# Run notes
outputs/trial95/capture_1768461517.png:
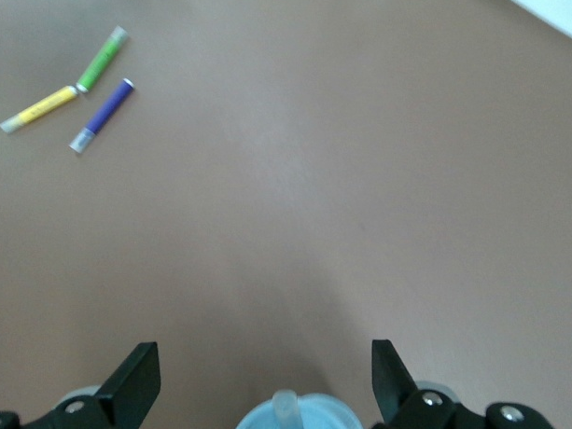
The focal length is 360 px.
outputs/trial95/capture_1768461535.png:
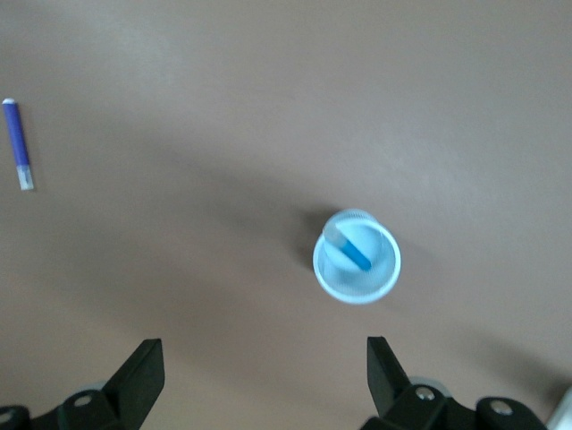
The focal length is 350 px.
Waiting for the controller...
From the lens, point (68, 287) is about 53.6 cm away.
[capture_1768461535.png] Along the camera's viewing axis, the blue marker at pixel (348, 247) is 38.7 cm out.
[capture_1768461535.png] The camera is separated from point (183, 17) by 45.5 cm.
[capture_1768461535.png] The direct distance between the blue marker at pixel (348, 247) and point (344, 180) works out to 9.8 cm.
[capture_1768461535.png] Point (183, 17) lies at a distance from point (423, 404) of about 50.9 cm.
